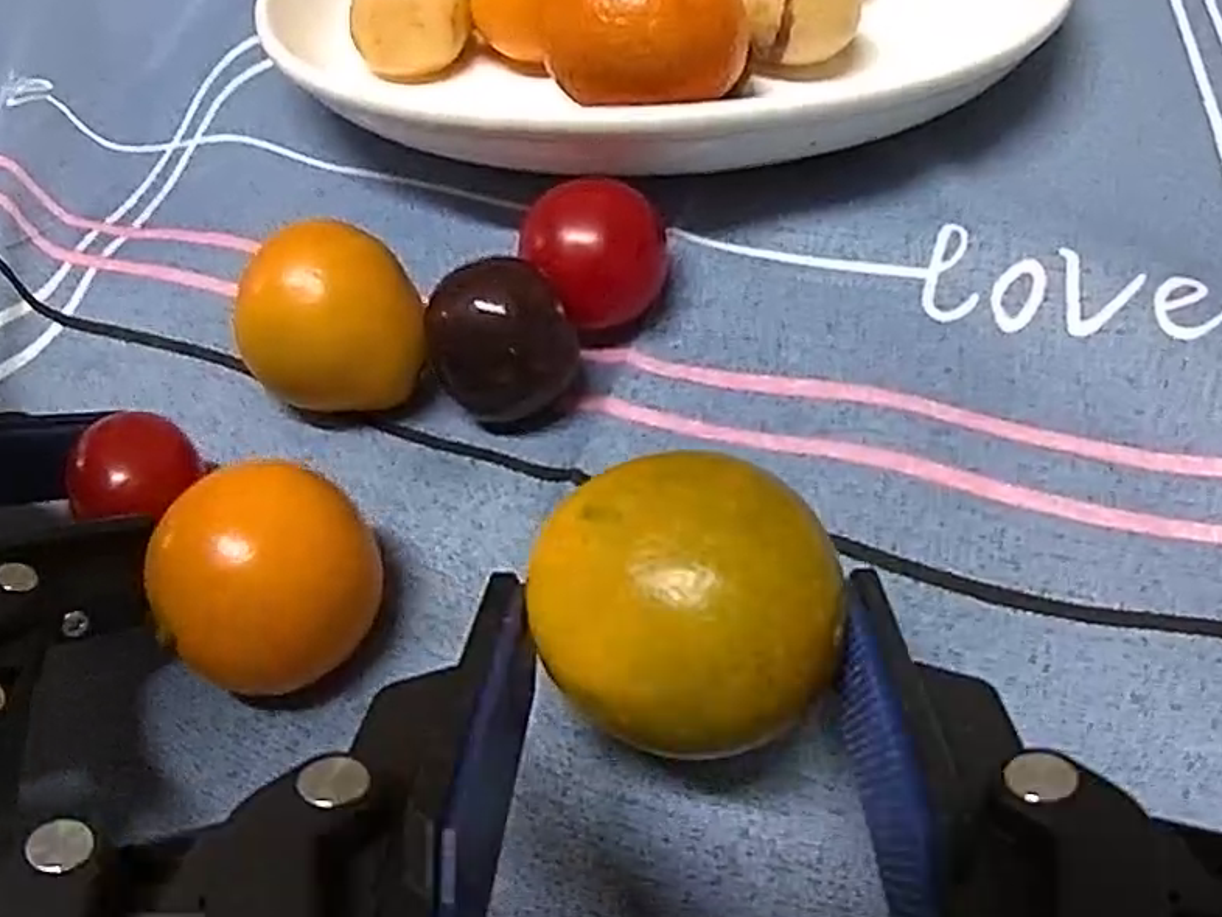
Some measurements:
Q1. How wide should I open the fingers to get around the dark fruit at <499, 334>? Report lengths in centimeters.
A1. About 2.7 centimeters across.

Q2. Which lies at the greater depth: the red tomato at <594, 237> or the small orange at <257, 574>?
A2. The red tomato is further away.

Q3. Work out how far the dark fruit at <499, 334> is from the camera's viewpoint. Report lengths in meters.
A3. It's 0.171 meters away.

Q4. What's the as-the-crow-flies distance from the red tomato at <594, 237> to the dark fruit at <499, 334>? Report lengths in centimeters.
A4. roughly 2.9 centimeters

